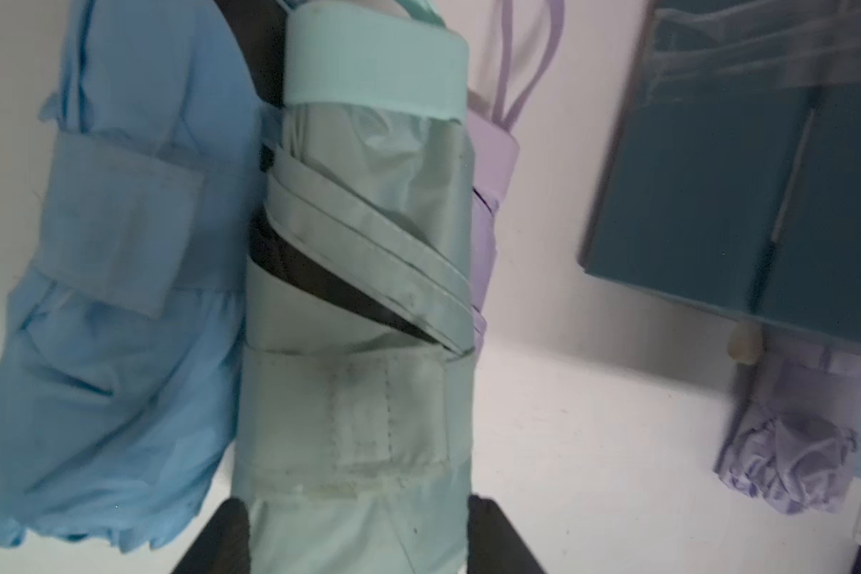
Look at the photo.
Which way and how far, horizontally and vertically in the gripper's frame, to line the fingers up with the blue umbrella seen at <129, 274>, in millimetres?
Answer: left 52 millimetres / up 37 millimetres
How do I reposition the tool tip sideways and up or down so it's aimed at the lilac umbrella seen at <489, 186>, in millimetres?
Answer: right 45 millimetres / up 28 millimetres
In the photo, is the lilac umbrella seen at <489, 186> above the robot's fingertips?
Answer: yes
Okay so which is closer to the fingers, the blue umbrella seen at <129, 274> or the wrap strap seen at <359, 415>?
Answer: the wrap strap
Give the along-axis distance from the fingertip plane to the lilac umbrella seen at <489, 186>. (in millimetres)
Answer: 107 millimetres
